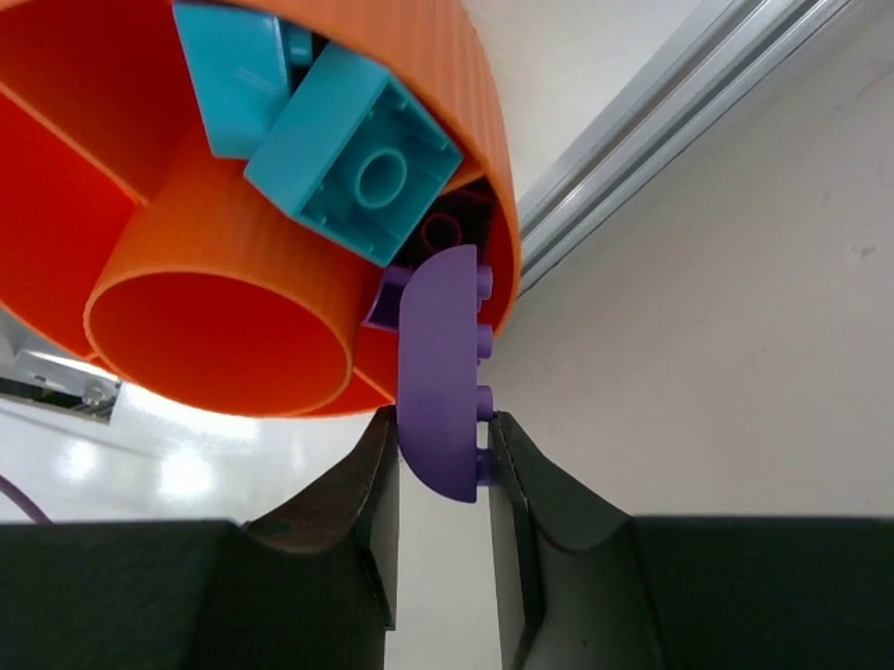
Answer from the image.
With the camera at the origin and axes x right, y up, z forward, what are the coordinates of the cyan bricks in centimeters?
(-1.8, 3.4, 11.1)
